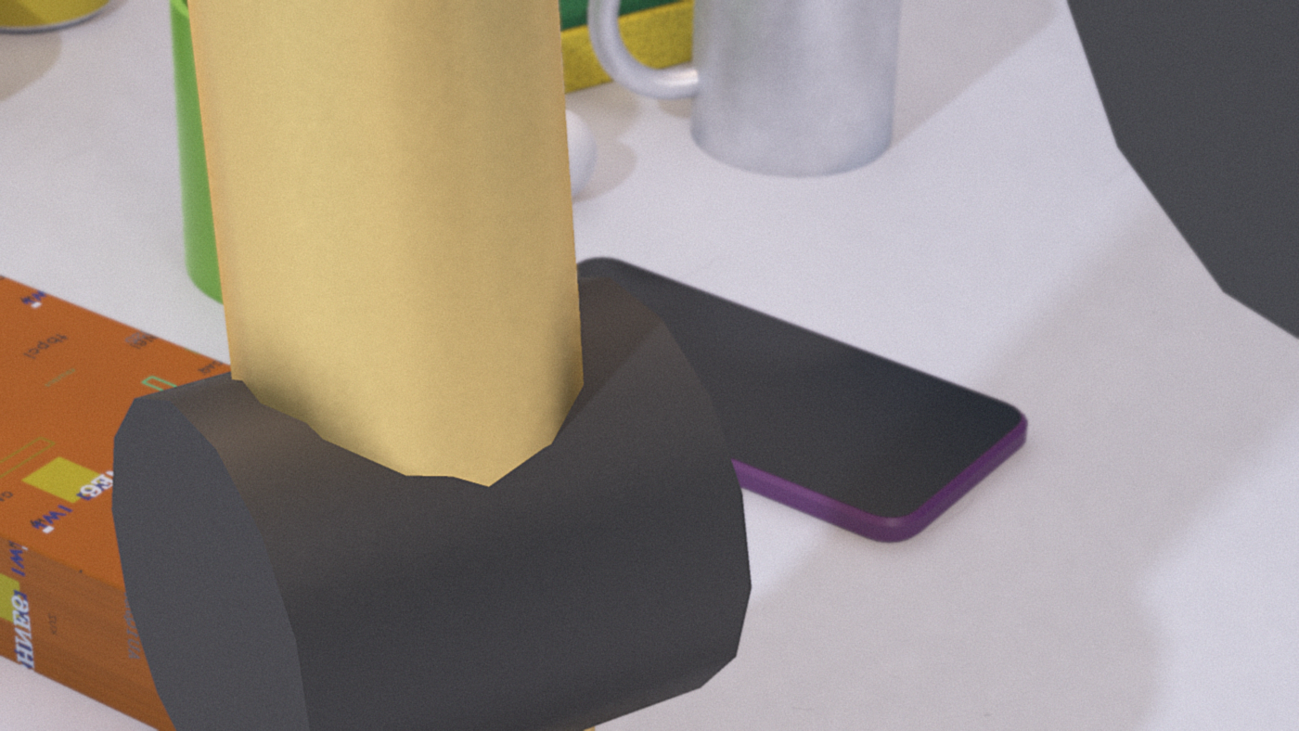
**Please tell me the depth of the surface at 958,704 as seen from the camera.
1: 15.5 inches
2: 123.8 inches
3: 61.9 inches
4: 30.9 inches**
4: 30.9 inches

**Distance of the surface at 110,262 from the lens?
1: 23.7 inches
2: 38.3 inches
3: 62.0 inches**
2: 38.3 inches

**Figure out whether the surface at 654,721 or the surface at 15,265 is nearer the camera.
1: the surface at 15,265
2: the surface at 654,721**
2: the surface at 654,721

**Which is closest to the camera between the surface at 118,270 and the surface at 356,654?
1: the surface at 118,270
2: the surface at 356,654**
2: the surface at 356,654

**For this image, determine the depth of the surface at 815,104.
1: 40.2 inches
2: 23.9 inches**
1: 40.2 inches

